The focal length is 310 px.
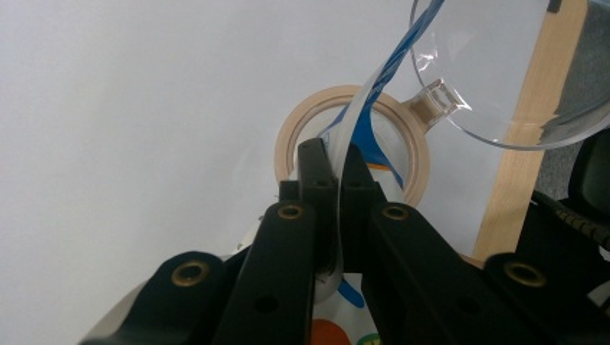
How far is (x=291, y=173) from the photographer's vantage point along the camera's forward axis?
15.6cm

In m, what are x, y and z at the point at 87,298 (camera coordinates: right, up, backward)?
(-0.165, -0.095, -0.235)

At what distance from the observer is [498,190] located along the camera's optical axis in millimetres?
260

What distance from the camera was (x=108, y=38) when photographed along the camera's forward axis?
10.25 inches

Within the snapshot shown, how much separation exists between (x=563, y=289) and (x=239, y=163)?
0.22 meters

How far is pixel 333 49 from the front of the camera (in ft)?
0.87

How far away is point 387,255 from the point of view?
6.9 cm

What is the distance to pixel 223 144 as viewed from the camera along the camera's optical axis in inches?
9.91

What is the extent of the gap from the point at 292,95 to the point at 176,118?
9.7 cm

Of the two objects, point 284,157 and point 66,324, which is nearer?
point 284,157

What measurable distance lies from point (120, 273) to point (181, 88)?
0.15 meters

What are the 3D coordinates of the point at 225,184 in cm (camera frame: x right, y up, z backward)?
(-6.3, -0.9, -24.8)

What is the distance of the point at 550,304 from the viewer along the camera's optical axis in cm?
5.4

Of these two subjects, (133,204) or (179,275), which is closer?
(179,275)

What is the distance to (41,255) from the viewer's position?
238 mm

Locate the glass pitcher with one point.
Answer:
(495, 65)

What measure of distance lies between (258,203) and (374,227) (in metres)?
0.18

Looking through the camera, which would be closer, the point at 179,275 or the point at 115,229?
the point at 179,275
